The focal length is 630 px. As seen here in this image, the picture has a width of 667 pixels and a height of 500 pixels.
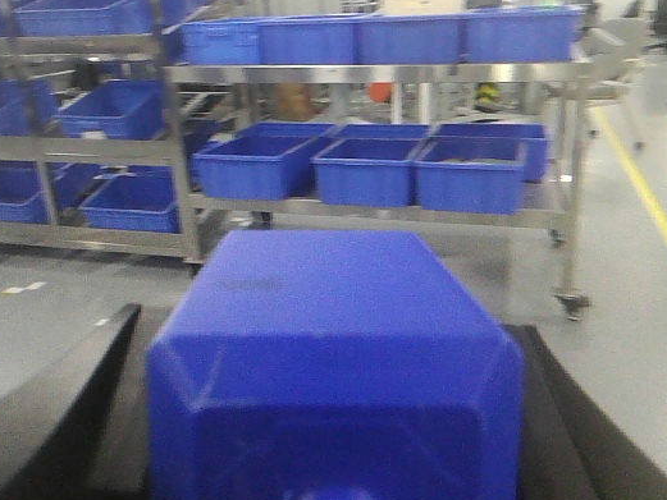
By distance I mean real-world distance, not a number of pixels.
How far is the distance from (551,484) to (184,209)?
243.8 centimetres

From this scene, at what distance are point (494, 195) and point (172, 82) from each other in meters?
1.197

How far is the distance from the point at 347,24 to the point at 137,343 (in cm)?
209.0

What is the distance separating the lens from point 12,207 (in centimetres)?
273.9

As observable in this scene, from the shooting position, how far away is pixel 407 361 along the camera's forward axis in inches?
3.01

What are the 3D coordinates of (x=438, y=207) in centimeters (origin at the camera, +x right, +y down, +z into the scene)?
(34.6, -14.0, 210.0)

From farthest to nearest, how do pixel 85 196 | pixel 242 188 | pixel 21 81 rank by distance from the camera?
pixel 85 196, pixel 21 81, pixel 242 188

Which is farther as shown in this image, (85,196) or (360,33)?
(85,196)

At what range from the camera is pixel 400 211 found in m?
2.136

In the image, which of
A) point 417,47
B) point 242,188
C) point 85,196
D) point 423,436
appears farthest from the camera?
point 85,196

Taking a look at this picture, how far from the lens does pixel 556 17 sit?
74.75 inches

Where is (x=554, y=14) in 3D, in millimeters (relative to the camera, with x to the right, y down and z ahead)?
(656, -700, 1890)

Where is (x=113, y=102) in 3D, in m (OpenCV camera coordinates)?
(-0.954, -0.639, 2.715)

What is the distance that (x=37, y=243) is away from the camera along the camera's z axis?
8.998 ft

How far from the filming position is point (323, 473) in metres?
0.075

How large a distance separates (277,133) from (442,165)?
987 millimetres

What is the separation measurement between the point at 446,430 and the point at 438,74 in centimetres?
206.8

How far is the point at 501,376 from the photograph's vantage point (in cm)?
7.7

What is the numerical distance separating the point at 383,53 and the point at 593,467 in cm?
210.8

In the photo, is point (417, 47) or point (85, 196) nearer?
point (417, 47)

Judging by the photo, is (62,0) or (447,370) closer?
(447,370)

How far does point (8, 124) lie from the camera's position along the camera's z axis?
103.53 inches

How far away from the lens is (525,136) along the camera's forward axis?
2.518 meters
